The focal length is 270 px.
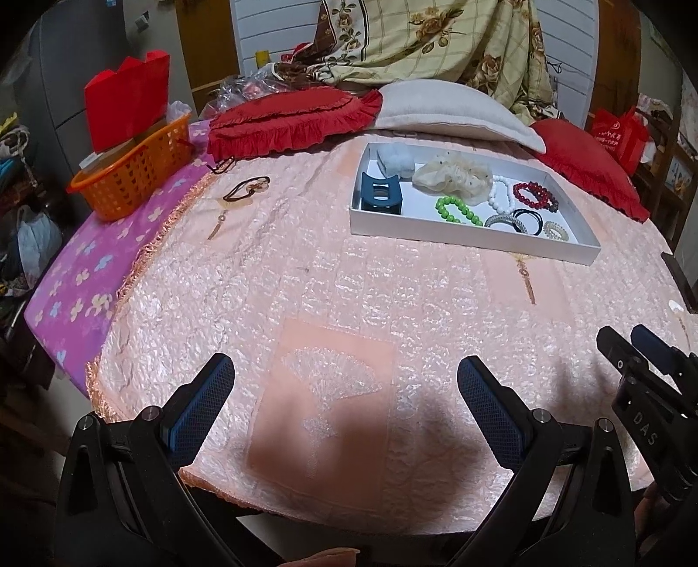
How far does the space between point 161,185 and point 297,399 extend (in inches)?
21.39

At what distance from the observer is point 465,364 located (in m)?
0.103

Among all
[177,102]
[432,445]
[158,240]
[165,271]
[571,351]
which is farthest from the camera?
[177,102]

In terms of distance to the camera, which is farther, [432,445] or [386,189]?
[386,189]

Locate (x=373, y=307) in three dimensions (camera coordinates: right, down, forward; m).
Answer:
(0.025, 0.019, 0.234)

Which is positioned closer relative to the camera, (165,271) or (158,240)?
(165,271)

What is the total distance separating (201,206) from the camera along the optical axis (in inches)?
14.41

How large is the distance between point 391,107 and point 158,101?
50.6 cm

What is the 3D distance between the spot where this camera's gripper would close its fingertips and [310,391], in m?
0.076

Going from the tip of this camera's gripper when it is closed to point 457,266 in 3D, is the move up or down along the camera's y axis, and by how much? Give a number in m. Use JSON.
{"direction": "up", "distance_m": 0.055}

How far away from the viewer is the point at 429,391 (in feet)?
0.597

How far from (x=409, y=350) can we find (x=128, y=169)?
543mm

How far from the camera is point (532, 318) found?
0.213 meters

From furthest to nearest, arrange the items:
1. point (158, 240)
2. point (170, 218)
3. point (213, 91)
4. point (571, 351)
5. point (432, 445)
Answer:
point (213, 91), point (170, 218), point (158, 240), point (571, 351), point (432, 445)

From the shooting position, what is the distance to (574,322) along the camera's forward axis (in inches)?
8.00

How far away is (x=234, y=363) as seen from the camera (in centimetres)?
20.2

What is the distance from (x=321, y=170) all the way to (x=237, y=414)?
1.170ft

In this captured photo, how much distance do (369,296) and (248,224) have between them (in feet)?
0.622

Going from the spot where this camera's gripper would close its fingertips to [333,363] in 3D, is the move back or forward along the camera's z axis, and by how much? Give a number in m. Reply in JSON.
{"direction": "forward", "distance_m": 0.071}

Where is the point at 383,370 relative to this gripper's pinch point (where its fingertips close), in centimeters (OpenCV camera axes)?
(2.9, 3.0, 6.5)

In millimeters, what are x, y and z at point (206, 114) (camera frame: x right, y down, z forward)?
(-552, -679, 806)

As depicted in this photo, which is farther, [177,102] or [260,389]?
[177,102]

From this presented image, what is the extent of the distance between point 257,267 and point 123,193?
37.2 centimetres

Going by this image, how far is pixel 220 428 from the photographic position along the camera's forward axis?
0.166m

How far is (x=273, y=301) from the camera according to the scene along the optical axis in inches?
9.54

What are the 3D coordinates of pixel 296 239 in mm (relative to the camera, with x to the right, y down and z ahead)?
(-55, -51, 295)

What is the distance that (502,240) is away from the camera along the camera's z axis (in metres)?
0.261
